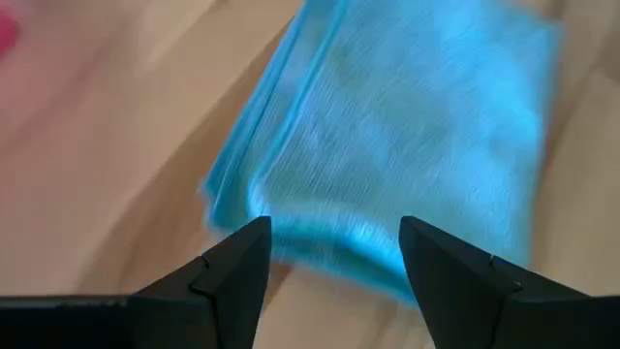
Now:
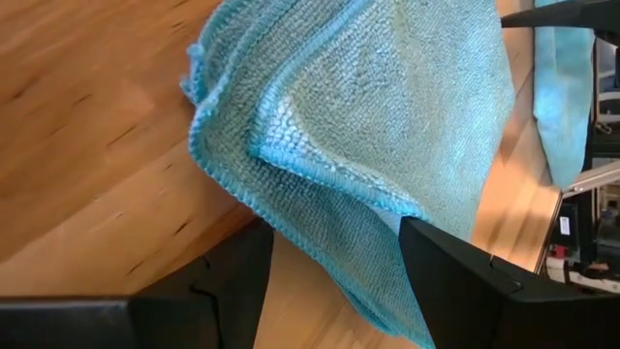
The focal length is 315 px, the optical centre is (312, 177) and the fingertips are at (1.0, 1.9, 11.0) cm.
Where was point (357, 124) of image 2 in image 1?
[335, 165]
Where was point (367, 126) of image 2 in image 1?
[348, 163]
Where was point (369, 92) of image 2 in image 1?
[339, 139]
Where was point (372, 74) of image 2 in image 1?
[334, 126]
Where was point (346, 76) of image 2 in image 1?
[312, 141]
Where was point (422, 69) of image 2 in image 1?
[391, 94]
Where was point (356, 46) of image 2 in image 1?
[311, 118]
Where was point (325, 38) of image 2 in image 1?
[284, 131]
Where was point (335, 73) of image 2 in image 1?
[300, 143]
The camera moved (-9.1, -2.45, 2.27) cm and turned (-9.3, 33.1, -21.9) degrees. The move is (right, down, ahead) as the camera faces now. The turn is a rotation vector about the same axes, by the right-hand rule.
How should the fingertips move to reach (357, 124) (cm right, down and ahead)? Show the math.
Same point in image 1: (335, 165)
Lens distortion: small
Corrected for the turn = (335, 165) rotated by (9.3, -33.1, 21.9) degrees = (156, 80)
Shift in x = 156 - 357 = -201 px
Pixels from centre = 156 - 312 = -156 px
Depth = (focal length * move right - pixels from centre * move ahead) / shift = (315 * (-9.1) - (-156) * 2.27) / (-201) = (-2866.5 - (-354.12)) / (-201) = -2512.38 / (-201) = 12.5 cm
Right of the camera = (x - centre x) * depth / focal length = (357 - 312) * 12.5 / 315 = 1.8 cm
Down from the camera = (y - centre y) * depth / focal length = (124 - 177) * 12.5 / 315 = -2.1 cm
Offset = (right, down, depth) - fingertips = (1.8, -2.1, 12.5) - (1.0, 1.9, 11.0) = (0.8, -4.0, 1.5) cm
Would the fingertips close on that exact spot? no
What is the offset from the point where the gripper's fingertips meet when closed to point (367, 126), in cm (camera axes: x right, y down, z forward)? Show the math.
Same point in image 1: (348, 163)
Lens distortion: small
Corrected for the turn = (348, 163) rotated by (9.3, -33.1, 21.9) degrees = (172, 85)
Shift in x = 172 - 367 = -195 px
Pixels from centre = 172 - 312 = -140 px
Depth = (focal length * move right - pixels from centre * move ahead) / shift = (315 * (-9.1) - (-140) * 2.27) / (-195) = (-2866.5 - (-317.8)) / (-195) = -2548.7 / (-195) = 13.1 cm
Right of the camera = (x - centre x) * depth / focal length = (367 - 312) * 13.1 / 315 = 2.3 cm
Down from the camera = (y - centre y) * depth / focal length = (126 - 177) * 13.1 / 315 = -2.1 cm
Offset = (right, down, depth) - fingertips = (2.3, -2.1, 13.1) - (1.0, 1.9, 11.0) = (1.3, -4.0, 2.1) cm
Would the fingertips close on that exact spot? no
